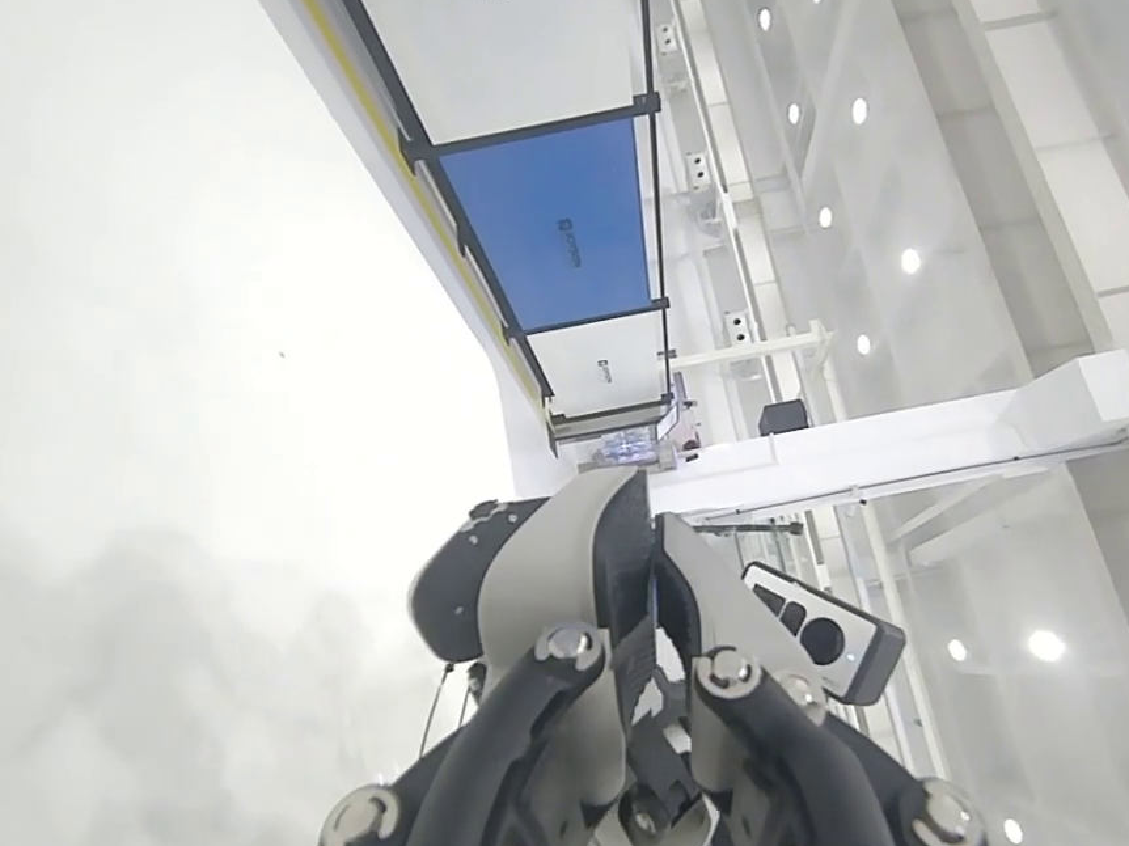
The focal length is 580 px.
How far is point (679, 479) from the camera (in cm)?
354.5
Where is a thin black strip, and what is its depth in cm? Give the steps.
Location: (645, 102)
Edge pixels: (406, 156), (659, 101)
Size in pixels = √((659 − 406)² + (156 − 101)²) = 259 px
Real size ≈ 81.2 cm
Distance = focal length × real size / size in pixels = 580 × 81.2 / 259 = 181.8 cm
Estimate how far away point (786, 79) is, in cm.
498.6
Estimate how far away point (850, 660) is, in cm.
23.2
